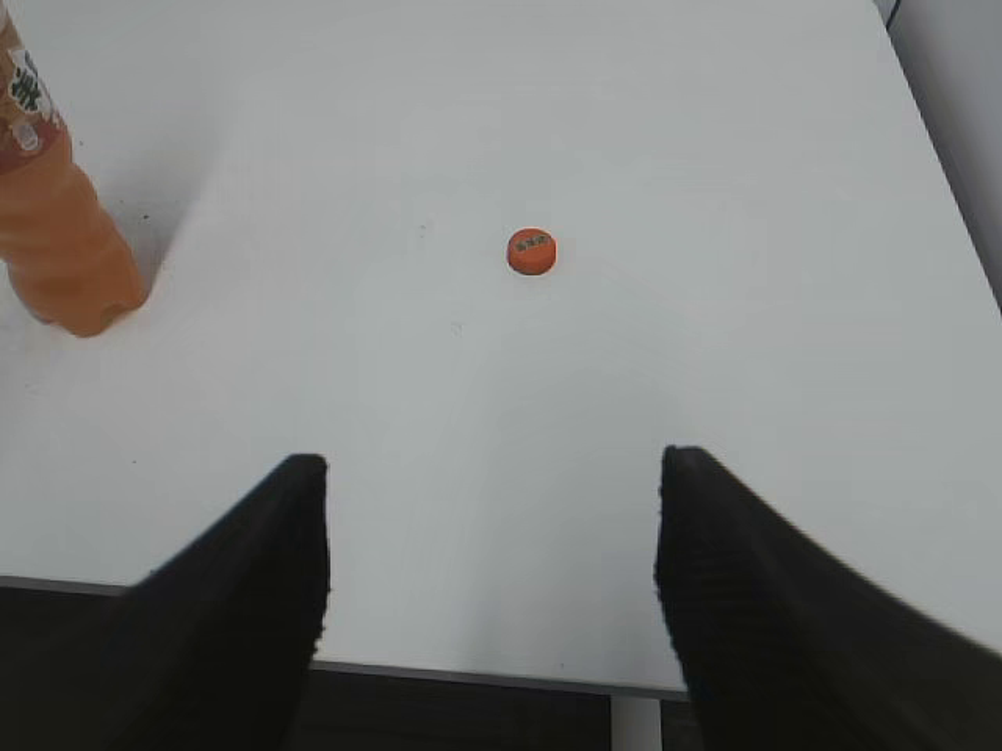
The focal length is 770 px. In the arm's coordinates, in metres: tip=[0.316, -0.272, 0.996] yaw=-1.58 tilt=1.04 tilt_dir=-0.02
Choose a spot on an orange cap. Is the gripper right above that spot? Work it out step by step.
Orange cap: pixel (529, 246)
Going straight down, the gripper lands at: (478, 740)
Gap right in the picture: about 0.031 m
Gap up in the picture: about 0.259 m
Picture right, in the arm's axes = (cos(yaw), sin(yaw)) = (cos(-1.58), sin(-1.58)) = (-0.009, -1.000)
Picture up, in the arm's axes = (-sin(yaw), cos(yaw)) = (1.000, -0.009)
Move = gap right * picture right + gap up * picture up = 0.031 * (-0.009, -1.000) + 0.259 * (1.000, -0.009) = (0.259, -0.033) m
Goal = tip + move = (0.316, -0.272) + (0.259, -0.033) = (0.575, -0.305) m
Distance to move = sqrt(0.259^2 + (-0.033)^2) = 0.261 m
Lined up (within 0.02 m)? 0.261 >= 0.02, so no
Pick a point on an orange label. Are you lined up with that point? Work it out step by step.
Orange label: pixel (28, 116)
Going straight down, the gripper lands at: (478, 740)
Gap right in the picture: about -0.195 m
Gap up in the picture: about 0.229 m
Picture right, in the arm's axes = (cos(yaw), sin(yaw)) = (cos(-1.58), sin(-1.58)) = (-0.009, -1.000)
Picture up, in the arm's axes = (-sin(yaw), cos(yaw)) = (1.000, -0.009)
Move = gap right * picture right + gap up * picture up = -0.195 * (-0.009, -1.000) + 0.229 * (1.000, -0.009) = (0.231, 0.193) m
Goal = tip + move = (0.316, -0.272) + (0.231, 0.193) = (0.547, -0.079) m
Distance to move = sqrt(0.231^2 + 0.193^2) = 0.301 m
Lined up (within 0.02 m)? 0.301 >= 0.02, so no
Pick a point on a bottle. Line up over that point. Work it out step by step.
Bottle: pixel (71, 266)
Going straight down, the gripper lands at: (478, 740)
Gap right in the picture: about -0.205 m
Gap up in the picture: about 0.213 m
Picture right, in the arm's axes = (cos(yaw), sin(yaw)) = (cos(-1.58), sin(-1.58)) = (-0.009, -1.000)
Picture up, in the arm's axes = (-sin(yaw), cos(yaw)) = (1.000, -0.009)
Move = gap right * picture right + gap up * picture up = -0.205 * (-0.009, -1.000) + 0.213 * (1.000, -0.009) = (0.215, 0.203) m
Goal = tip + move = (0.316, -0.272) + (0.215, 0.203) = (0.531, -0.069) m
Distance to move = sqrt(0.215^2 + 0.203^2) = 0.296 m
Already lined up (within 0.02 m)? 0.296 >= 0.02, so no
